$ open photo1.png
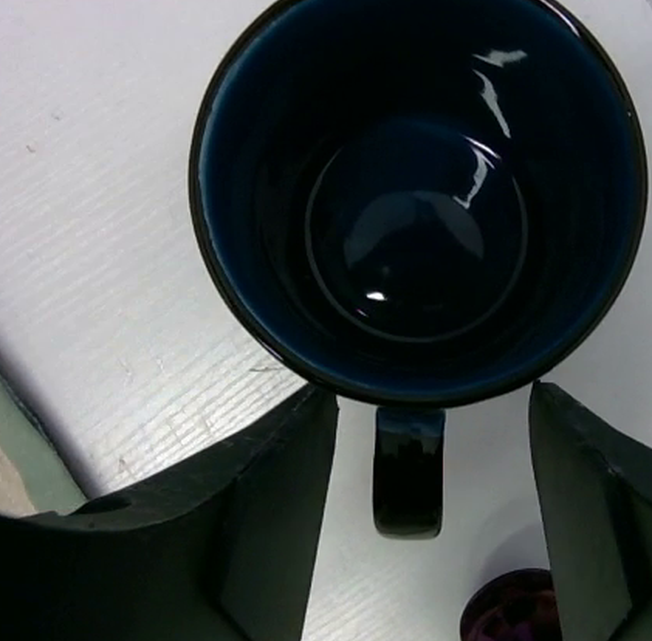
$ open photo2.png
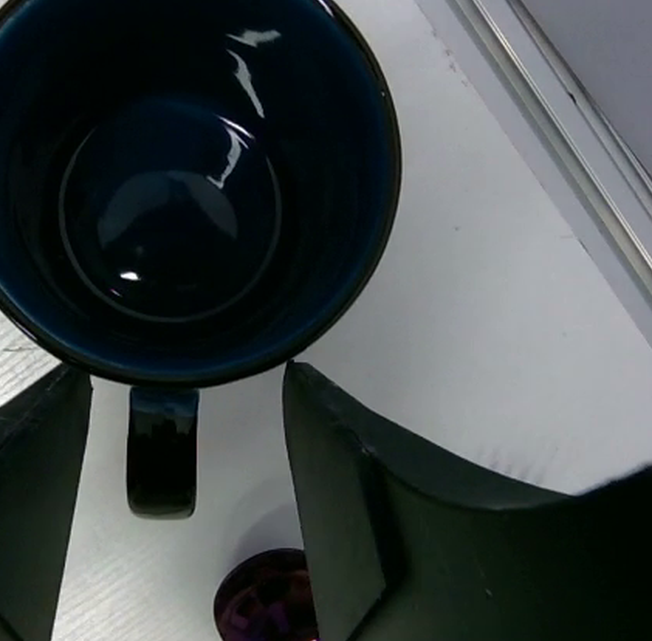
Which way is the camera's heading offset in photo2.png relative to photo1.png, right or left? Right
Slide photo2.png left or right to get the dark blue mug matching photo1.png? Right
